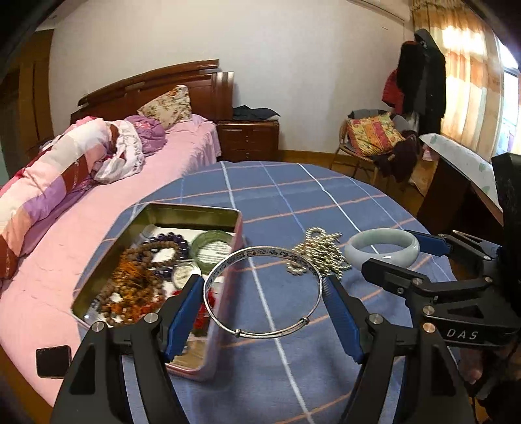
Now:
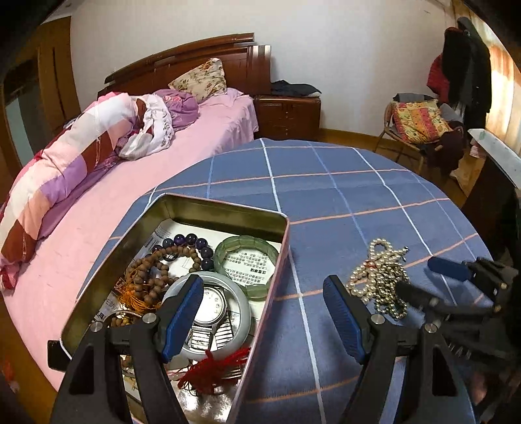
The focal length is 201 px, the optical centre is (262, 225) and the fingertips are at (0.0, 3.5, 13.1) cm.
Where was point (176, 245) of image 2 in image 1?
[159, 241]
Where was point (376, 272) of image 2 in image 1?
[311, 249]
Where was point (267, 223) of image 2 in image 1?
[229, 220]
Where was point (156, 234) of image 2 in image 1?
[142, 235]
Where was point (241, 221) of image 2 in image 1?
[208, 221]
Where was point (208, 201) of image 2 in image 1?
[186, 206]
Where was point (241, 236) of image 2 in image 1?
[209, 232]
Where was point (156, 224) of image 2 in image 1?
[142, 228]
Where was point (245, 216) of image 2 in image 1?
[212, 217]
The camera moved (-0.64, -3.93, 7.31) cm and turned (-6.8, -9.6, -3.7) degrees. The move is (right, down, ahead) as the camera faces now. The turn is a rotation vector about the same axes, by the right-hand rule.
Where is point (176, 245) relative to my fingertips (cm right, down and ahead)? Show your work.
Match in image 1: (159, 241)
Lens distortion: large, but it mostly cancels out here
Without the rotation = (159, 241) rotated by (6.8, 9.6, 3.7) degrees = (199, 212)
Shift in y = 212 − 245 = -33 px
Pixels from centre = 212 − 225 = -13 px
Depth = (focal length × move down − pixels from centre × move ahead) ÷ shift = (201 × (-3.93) − (-13) × 7.31) ÷ (-33) = (-789.93 − (-95.03)) ÷ (-33) = -694.9 ÷ (-33) = 21.1 cm
Right of the camera ≈ -9.6 cm
Down from the camera ≈ 2.3 cm
From the fingertips = (right, down, depth) − fingertips = (-9.6, 2.3, 21.1) − (0.0, 3.5, 13.1) = (-9.6, -1.2, 8.0) cm
Between the fingers? no
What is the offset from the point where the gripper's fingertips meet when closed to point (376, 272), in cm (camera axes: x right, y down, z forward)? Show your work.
Match in image 1: (311, 249)
Lens distortion: too large to triangulate
Estimated depth ≈ 17.1 cm
Right of the camera ≈ 11.3 cm
Down from the camera ≈ 4.7 cm
From the fingertips = (right, down, depth) − fingertips = (11.3, 4.7, 17.1) − (0.0, 3.5, 13.1) = (11.3, 1.2, 4.0) cm
Between the fingers? no
